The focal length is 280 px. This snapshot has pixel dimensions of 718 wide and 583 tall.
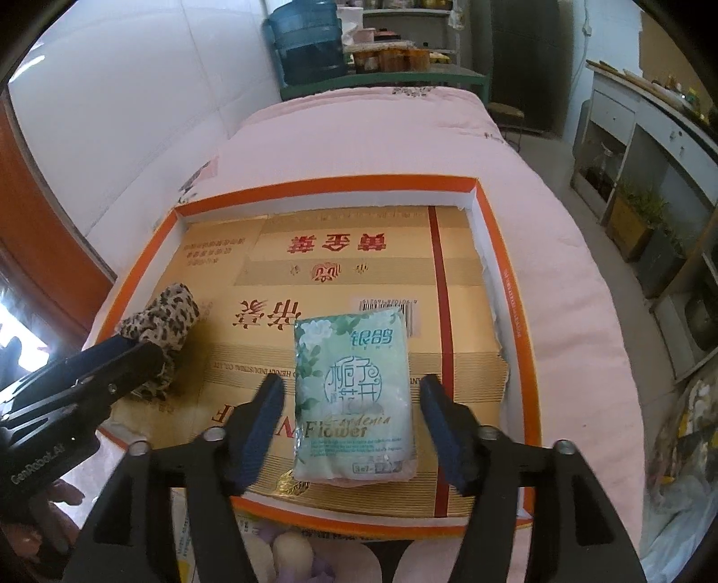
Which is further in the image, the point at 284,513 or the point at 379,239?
the point at 379,239

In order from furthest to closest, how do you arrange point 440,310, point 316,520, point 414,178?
point 414,178 > point 440,310 > point 316,520

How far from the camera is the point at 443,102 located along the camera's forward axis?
405 millimetres

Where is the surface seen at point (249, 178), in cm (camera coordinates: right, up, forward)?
(-13.6, 16.6, 31.3)

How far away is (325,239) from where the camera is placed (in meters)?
0.212

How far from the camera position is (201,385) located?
0.508ft

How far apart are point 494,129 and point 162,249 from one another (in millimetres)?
507

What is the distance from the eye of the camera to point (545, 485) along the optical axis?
0.172 ft

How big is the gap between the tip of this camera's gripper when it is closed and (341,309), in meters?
0.053

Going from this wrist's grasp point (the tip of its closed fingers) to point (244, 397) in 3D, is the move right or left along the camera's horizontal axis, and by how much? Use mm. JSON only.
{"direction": "left", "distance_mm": 66}

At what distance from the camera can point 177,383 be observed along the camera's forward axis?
15.7cm

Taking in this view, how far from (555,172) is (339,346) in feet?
5.926

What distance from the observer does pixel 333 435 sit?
0.347 ft

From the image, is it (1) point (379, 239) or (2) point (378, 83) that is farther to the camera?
(2) point (378, 83)

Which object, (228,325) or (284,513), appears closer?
(284,513)

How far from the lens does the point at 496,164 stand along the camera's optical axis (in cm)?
26.6

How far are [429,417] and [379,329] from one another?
4.5 centimetres

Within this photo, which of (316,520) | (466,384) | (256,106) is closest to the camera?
(316,520)

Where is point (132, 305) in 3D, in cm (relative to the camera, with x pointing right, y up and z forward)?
(-20.2, 0.1, 19.2)

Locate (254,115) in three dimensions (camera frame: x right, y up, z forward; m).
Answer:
(-0.240, 0.455, 0.513)

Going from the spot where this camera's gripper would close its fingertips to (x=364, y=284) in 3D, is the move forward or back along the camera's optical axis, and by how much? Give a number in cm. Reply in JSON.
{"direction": "forward", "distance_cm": 4.9}

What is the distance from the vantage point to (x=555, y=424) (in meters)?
0.114

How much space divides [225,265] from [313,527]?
0.655 ft

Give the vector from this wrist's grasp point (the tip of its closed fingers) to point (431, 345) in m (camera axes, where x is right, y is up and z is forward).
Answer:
(0.041, 0.015, 0.018)

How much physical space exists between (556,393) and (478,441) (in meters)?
0.095

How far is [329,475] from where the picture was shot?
9.9 cm

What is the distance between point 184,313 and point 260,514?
12.6 cm
